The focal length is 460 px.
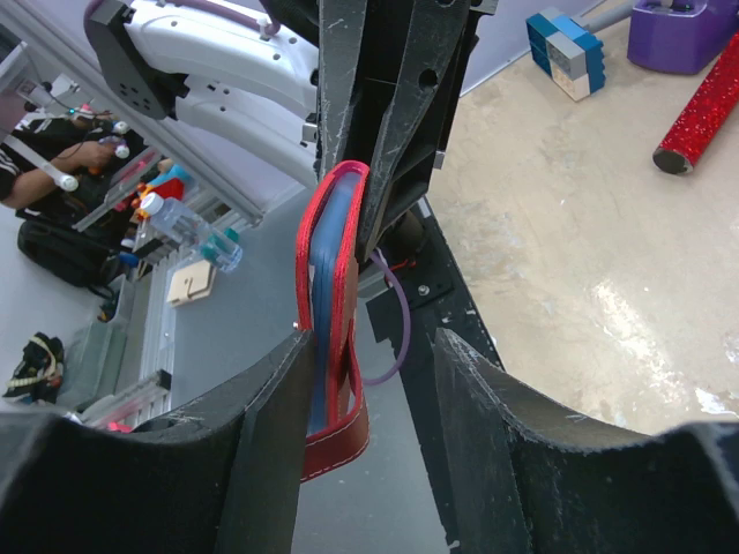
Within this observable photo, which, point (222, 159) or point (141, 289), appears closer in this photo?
point (222, 159)

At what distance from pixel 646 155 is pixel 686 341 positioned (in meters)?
0.222

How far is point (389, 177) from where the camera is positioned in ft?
0.614

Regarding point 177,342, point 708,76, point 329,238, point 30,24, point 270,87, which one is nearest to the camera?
point 329,238

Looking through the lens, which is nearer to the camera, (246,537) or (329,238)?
(246,537)

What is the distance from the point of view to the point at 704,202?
44.2 centimetres

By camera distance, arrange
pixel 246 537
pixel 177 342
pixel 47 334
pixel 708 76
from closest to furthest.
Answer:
pixel 246 537 → pixel 708 76 → pixel 177 342 → pixel 47 334

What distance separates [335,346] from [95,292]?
3061mm

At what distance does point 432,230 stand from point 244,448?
55.3 centimetres

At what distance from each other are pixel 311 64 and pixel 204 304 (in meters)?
0.567

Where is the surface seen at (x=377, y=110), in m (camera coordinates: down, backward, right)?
(-0.084, -0.219, -0.001)

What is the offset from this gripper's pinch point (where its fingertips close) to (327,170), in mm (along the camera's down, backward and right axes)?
(-65, -37, -20)

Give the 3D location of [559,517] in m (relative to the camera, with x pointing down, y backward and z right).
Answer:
(0.029, -0.056, 0.023)

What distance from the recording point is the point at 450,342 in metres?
0.128

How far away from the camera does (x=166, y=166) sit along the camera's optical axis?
3.917ft

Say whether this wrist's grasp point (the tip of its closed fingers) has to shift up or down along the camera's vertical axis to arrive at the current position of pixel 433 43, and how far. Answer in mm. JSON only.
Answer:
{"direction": "up", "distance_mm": 115}

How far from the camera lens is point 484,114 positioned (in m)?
0.670

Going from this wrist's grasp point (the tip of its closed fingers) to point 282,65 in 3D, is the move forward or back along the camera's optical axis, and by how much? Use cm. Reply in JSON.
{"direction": "forward", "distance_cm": 19.6}

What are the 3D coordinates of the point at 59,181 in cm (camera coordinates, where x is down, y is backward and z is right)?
(-30.7, -134.9, -95.9)

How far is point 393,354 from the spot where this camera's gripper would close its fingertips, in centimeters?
40.0

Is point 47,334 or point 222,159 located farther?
point 47,334

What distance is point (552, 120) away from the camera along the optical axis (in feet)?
1.954

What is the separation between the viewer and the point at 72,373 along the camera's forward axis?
7.427 ft

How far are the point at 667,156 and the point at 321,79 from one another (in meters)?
0.415

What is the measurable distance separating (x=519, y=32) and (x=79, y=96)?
0.930 metres

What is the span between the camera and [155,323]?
2.822ft

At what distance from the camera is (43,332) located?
7.512 ft
